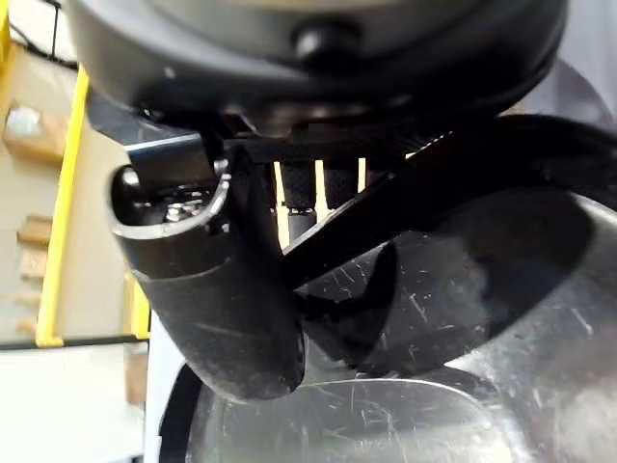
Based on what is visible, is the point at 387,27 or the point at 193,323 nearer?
the point at 387,27

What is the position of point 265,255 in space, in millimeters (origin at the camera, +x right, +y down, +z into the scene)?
(-10, 3, 70)

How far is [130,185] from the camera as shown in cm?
6.3

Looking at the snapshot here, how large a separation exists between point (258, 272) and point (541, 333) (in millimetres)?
104

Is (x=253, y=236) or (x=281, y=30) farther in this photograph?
(x=253, y=236)

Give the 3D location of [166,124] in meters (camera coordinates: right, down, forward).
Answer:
(-0.027, -0.022, 0.056)

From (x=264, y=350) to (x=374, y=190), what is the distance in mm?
63

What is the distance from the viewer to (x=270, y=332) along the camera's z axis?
0.076 meters

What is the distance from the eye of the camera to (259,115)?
5.5 centimetres

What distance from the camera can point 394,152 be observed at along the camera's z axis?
8.8 cm

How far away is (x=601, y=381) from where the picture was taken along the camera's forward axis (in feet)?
0.301

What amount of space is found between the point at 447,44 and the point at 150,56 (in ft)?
0.156

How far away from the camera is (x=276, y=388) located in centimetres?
8.7

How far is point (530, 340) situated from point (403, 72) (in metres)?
0.104

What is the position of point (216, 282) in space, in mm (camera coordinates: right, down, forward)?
(-19, 9, 62)

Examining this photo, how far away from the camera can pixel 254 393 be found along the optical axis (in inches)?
3.43

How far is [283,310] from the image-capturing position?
7.8 centimetres

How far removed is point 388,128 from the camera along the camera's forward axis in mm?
60

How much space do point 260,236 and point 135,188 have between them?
29 mm

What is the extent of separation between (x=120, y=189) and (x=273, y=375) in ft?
0.205
